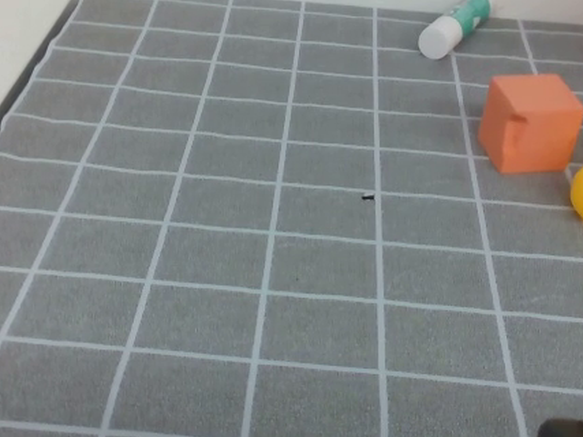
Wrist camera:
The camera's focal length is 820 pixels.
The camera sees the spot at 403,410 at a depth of 30.1 centimetres.
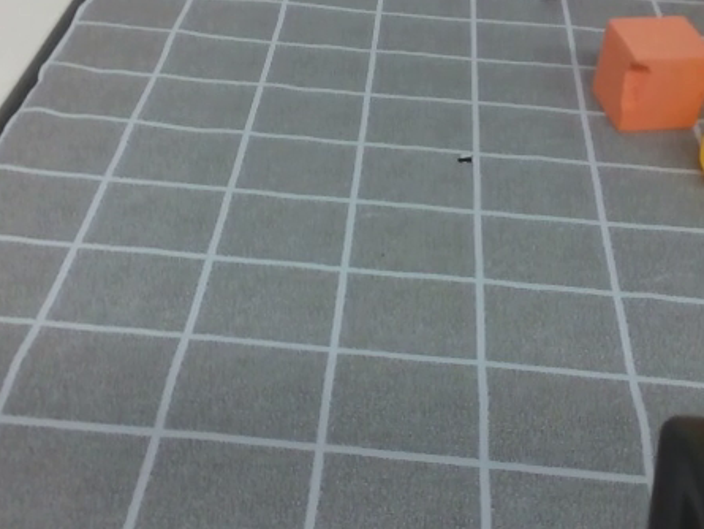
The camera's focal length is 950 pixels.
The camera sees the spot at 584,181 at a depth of 39.6 centimetres.
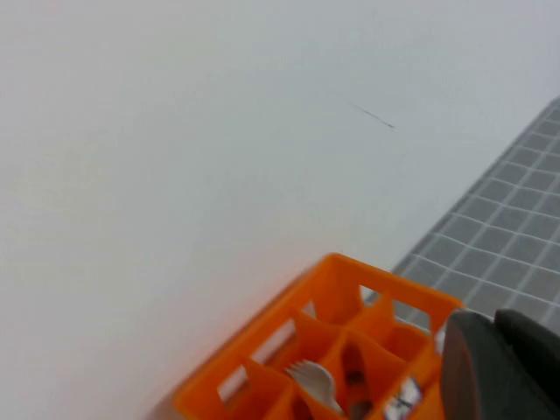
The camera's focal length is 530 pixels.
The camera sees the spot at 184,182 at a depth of 37.4 centimetres.
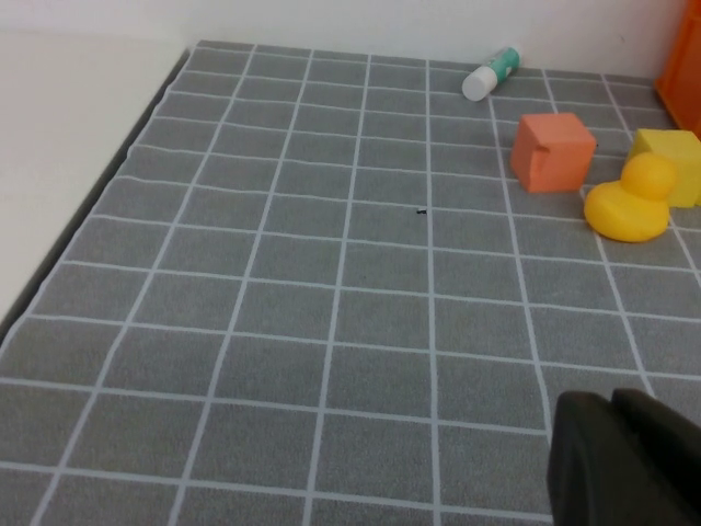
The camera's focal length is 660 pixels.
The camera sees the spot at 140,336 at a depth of 31.7 centimetres.
